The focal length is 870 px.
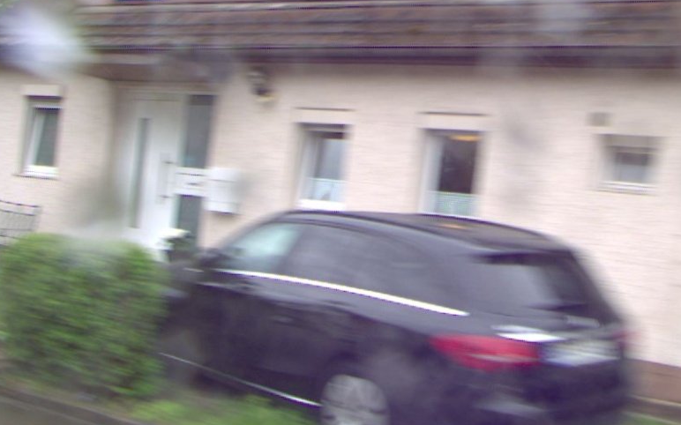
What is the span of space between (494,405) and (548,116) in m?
4.08

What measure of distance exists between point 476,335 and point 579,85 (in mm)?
3784

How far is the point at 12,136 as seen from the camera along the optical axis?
12.3 meters

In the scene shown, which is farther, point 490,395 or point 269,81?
point 269,81

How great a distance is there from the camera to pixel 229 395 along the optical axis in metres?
6.81

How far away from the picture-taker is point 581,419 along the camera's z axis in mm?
4792

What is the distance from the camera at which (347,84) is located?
9.27 metres

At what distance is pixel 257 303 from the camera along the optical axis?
5.88 meters

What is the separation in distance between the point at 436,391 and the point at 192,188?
6.66 metres

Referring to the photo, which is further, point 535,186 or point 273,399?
point 535,186

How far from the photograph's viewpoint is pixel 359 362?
510cm

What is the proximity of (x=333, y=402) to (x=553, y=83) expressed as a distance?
4059mm

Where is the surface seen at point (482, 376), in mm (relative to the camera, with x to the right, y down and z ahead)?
(749, 838, 4503)

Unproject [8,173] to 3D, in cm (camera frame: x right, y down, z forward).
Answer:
(-443, -48, 1236)

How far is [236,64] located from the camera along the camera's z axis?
1011cm

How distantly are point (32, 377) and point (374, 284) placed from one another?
10.0ft

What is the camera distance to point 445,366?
4500mm

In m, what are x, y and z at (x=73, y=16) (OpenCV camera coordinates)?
(-3.58, -2.55, 12.52)

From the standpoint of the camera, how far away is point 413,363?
471 centimetres

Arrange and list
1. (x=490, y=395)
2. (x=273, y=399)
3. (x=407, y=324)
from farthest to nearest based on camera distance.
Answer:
1. (x=273, y=399)
2. (x=407, y=324)
3. (x=490, y=395)

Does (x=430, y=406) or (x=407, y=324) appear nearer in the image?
(x=430, y=406)

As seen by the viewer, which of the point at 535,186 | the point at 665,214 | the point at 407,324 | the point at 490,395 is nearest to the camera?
the point at 490,395

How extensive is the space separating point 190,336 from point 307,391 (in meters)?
1.60
